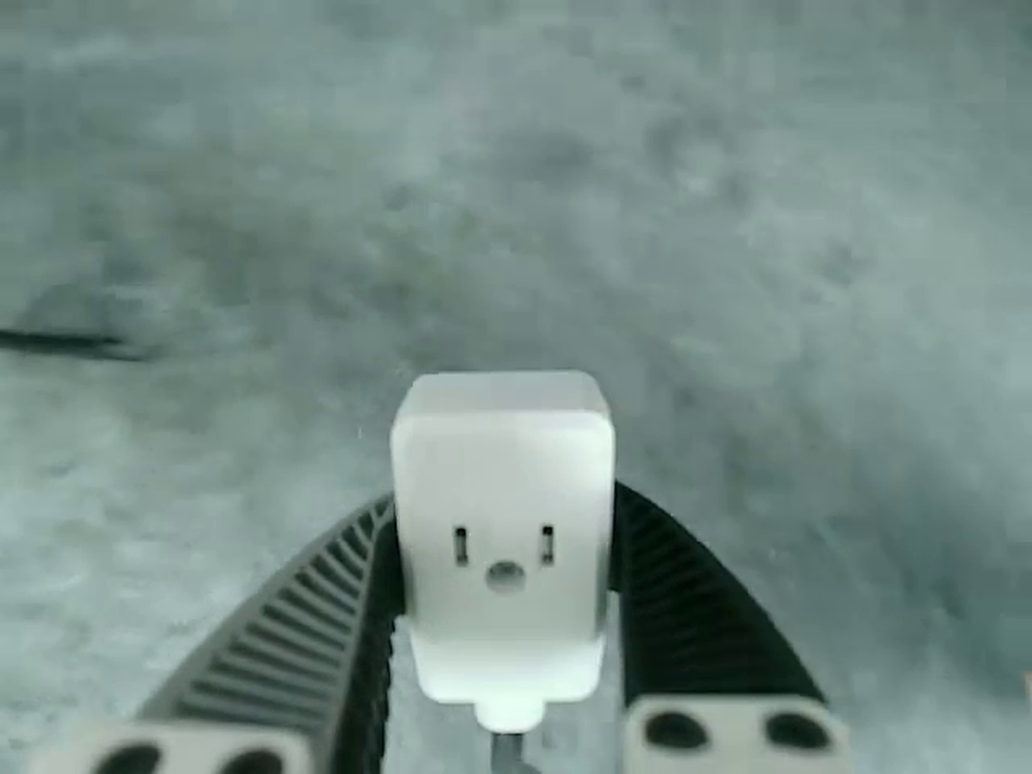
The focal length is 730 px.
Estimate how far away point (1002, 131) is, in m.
0.14
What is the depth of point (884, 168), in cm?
13.7
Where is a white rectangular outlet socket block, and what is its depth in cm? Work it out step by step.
Pixel: (503, 458)
Edge pixels: (402, 552), (608, 552)
Apparent size = 608 − 402 = 206 px
True size ≈ 3.1 cm
Distance = focal length × true size / apparent size = 730 × 3.1 / 206 = 11.0 cm
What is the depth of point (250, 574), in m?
0.17
